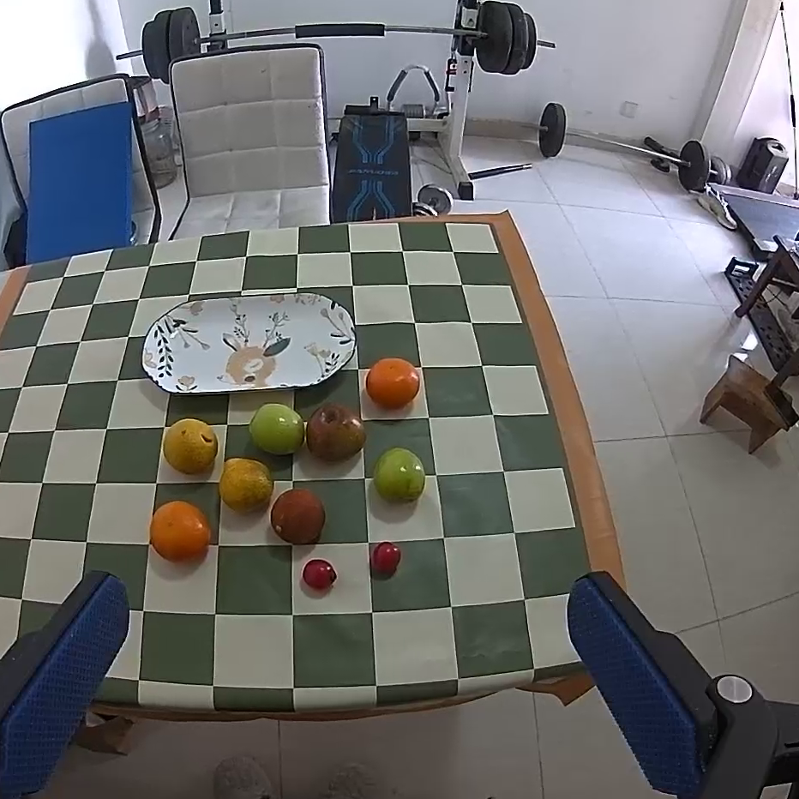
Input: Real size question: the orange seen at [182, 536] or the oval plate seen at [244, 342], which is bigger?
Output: oval plate
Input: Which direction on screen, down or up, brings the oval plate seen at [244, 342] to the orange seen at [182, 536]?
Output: down
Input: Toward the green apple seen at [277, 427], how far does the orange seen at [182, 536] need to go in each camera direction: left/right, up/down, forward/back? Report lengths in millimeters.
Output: right 90, up 108 and forward 57
